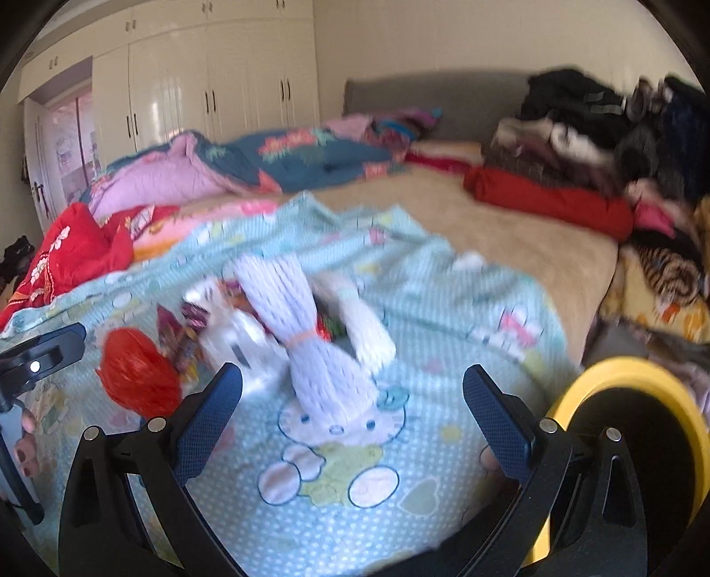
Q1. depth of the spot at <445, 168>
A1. Roughly 106.7 cm.

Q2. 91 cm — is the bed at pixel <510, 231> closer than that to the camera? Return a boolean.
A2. true

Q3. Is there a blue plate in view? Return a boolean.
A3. false

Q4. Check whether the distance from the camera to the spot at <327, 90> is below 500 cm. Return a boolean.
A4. true

